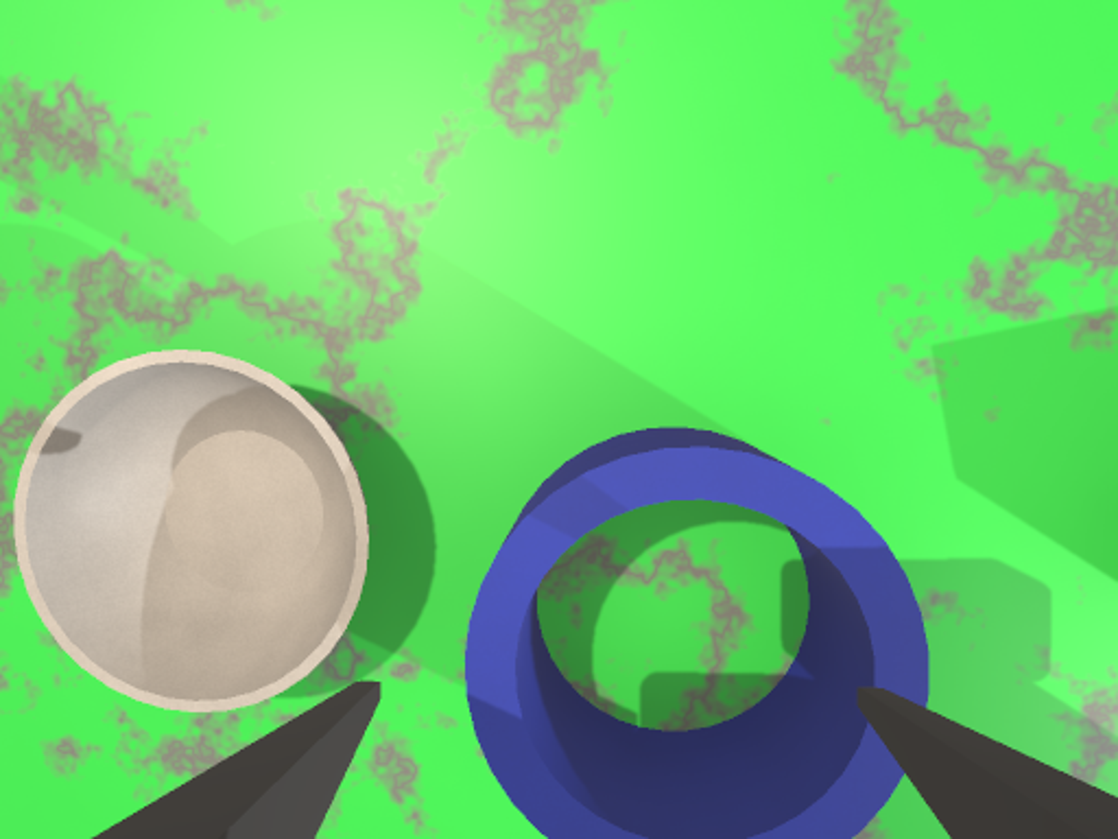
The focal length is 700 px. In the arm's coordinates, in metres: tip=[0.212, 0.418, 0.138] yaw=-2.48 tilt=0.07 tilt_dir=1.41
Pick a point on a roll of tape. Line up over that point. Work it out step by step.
Roll of tape: at (743, 759)
Spot straight below the gripper: (613, 593)
Error right in the image ≈ 0.033 m
Error up in the image ≈ -0.036 m
Image right, in the arm's axes = (cos(yaw), sin(yaw)) = (cos(-2.48), sin(-2.48)) = (-0.789, -0.614)
Image up, in the arm's axes = (-sin(yaw), cos(yaw)) = (0.614, -0.789)
Move = error right × image right + error up × image up = 0.033 × (-0.789, -0.614) + (-0.036) × (0.614, -0.789) = (-0.048, 0.008) m
Target = tip + move = (0.212, 0.418) + (-0.048, 0.008) = (0.164, 0.426) m
Distance to move = √((-0.048)² + 0.008²) = 0.049 m
Already lined up (within 0.02 m)? 0.049 ≥ 0.02, so no
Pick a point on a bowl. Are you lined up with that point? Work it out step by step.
Bowl: at (191, 532)
Spot straight below the gripper: (613, 593)
Error right in the image ≈ -0.121 m
Error up in the image ≈ 0.016 m
Image right, in the arm's axes = (cos(yaw), sin(yaw)) = (cos(-2.48), sin(-2.48)) = (-0.789, -0.614)
Image up, in the arm's axes = (-sin(yaw), cos(yaw)) = (0.614, -0.789)
Move = error right × image right + error up × image up = -0.121 × (-0.789, -0.614) + 0.016 × (0.614, -0.789) = (0.105, 0.062) m
Target = tip + move = (0.212, 0.418) + (0.105, 0.062) = (0.317, 0.480) m
Distance to move = √(0.105² + 0.062²) = 0.122 m
Lined up (within 0.02 m)? 0.122 ≥ 0.02, so no
